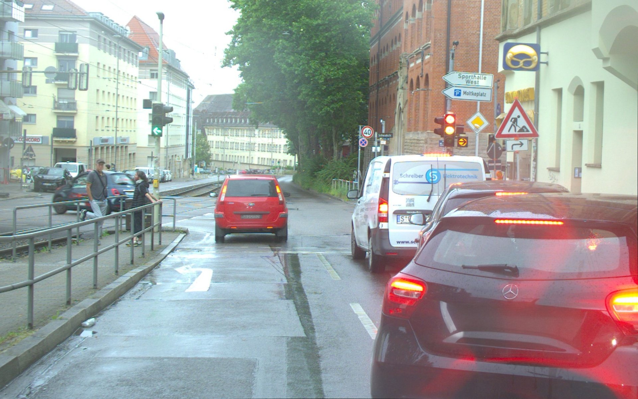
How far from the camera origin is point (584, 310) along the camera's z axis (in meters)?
5.53

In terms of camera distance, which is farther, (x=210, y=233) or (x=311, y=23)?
(x=311, y=23)

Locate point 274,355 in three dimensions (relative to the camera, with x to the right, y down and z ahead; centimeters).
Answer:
(-35, 133, 950)

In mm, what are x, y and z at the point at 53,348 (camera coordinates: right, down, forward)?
(-2167, 1246, 9360)

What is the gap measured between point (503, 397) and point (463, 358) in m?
0.30

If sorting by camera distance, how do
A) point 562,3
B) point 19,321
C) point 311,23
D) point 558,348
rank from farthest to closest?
point 311,23 > point 562,3 > point 19,321 > point 558,348

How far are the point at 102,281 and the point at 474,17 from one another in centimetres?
4130

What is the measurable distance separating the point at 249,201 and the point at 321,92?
52.5 meters

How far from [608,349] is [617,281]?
0.33 m

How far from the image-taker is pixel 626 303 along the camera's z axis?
5.43 meters

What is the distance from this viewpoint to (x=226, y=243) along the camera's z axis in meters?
24.8

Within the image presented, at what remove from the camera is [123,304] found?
13335mm

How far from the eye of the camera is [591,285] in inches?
215

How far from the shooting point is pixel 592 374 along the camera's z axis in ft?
17.8

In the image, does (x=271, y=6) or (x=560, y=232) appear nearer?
(x=560, y=232)

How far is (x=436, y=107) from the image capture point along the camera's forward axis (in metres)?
57.7

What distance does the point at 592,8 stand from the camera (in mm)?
24664

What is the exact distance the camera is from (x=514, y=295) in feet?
18.4

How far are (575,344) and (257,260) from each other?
14964 mm

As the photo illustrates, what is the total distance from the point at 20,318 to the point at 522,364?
273 inches

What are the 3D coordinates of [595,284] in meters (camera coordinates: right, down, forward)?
(1.34, 0.43, 5.48)

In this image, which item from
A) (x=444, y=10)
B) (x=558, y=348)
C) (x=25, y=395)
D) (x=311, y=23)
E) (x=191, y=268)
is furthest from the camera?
(x=311, y=23)

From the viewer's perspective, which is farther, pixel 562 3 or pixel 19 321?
pixel 562 3
